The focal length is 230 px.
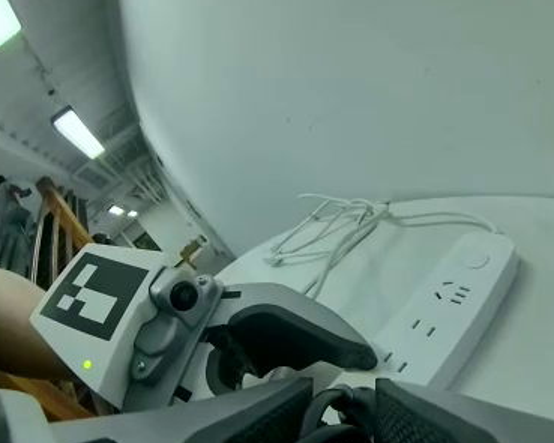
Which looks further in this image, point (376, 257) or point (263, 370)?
point (376, 257)

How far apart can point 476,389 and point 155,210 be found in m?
4.994

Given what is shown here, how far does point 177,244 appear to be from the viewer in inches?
176.21

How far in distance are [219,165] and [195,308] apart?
3.528 feet

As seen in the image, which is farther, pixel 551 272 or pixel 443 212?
pixel 443 212

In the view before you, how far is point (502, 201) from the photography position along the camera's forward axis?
0.637ft

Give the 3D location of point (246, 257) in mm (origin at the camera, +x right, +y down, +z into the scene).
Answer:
(-78, 90, 590)

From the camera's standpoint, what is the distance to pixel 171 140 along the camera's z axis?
1.704 m

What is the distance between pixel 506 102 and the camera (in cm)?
15.6

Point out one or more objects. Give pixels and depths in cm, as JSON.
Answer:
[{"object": "power strip", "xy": [454, 290], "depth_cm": 12.2}]

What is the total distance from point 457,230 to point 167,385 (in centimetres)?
30.0

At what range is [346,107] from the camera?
1.176ft

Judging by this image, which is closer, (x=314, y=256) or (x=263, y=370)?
(x=263, y=370)

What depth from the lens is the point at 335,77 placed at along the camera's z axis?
34.0 centimetres

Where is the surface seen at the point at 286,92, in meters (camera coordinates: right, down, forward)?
(0.008, -0.267, 0.460)

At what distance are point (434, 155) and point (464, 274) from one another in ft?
0.693

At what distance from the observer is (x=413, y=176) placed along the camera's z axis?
0.318 meters

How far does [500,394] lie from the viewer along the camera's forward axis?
6.5 cm
